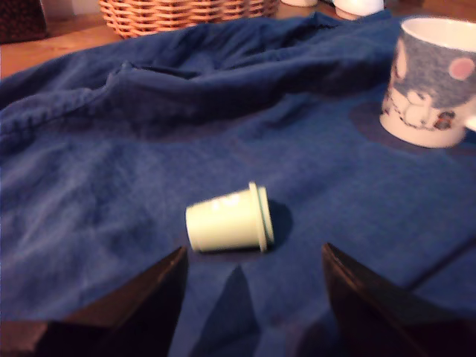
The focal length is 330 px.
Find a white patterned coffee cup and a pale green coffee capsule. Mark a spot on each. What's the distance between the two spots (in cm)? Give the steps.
White patterned coffee cup: pixel (432, 82), depth ≈ 24.3 cm
Pale green coffee capsule: pixel (230, 219), depth ≈ 16.7 cm
Offset in the image plane ≈ 16.9 cm
Depth offset = 24.3 - 16.7 = 7.6 cm
Straight-line distance = √(offset in the image plane² + depth offset²) = √(16.9² + 7.6²) = 18.5 cm
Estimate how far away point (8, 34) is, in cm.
38.5
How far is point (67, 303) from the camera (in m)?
0.15
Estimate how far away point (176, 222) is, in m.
0.19
